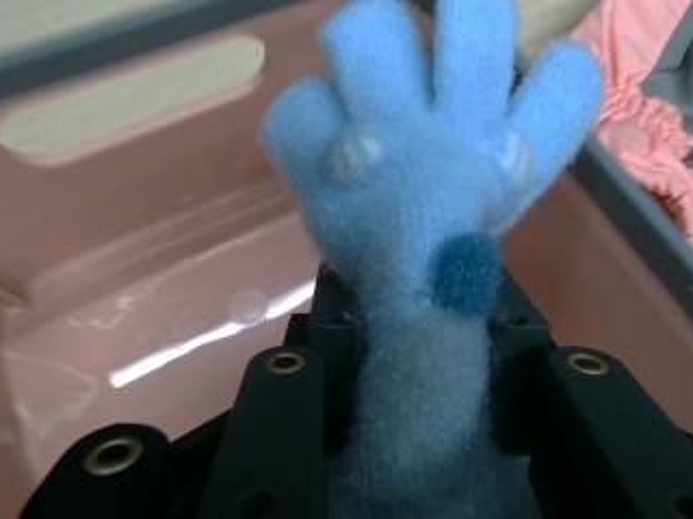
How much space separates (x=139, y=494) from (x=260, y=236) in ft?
0.506

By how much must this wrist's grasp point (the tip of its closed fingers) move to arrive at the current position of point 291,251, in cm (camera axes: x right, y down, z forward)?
(-3.7, -1.1, 8.6)

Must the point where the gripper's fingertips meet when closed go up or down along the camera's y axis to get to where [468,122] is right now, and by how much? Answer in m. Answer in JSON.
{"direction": "up", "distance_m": 0.035}

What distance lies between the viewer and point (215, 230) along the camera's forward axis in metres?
0.200

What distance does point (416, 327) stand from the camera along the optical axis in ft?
0.256

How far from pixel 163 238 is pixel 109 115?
0.078 metres

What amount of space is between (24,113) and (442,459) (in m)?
0.249

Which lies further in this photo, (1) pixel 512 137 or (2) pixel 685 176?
(2) pixel 685 176

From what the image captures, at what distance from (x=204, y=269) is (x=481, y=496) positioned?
0.498 ft

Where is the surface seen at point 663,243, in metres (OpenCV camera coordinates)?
(0.077, -0.004, 0.110)

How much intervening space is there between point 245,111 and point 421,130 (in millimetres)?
94

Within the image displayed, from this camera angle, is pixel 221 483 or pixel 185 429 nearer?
pixel 221 483

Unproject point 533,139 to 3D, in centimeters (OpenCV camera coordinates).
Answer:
(3.8, -2.4, 9.3)

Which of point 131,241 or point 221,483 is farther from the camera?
point 131,241

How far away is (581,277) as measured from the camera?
0.139 meters

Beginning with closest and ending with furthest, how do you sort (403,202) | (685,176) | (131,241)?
(403,202) → (685,176) → (131,241)

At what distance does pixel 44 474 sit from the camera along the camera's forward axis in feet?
0.548

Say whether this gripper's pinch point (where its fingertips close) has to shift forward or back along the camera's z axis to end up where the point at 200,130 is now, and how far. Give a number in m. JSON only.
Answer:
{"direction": "forward", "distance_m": 0.053}

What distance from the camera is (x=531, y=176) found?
92mm

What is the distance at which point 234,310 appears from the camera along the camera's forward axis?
7.48 inches

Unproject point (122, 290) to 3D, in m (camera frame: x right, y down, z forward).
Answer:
(-0.090, 0.013, 0.192)

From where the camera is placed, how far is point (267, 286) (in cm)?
19.4

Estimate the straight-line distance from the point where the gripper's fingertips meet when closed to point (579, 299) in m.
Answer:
0.066

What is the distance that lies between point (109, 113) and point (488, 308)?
8.51 inches

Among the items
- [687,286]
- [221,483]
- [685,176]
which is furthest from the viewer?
[685,176]

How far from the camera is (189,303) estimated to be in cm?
19.1

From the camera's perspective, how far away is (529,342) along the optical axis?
0.079 metres
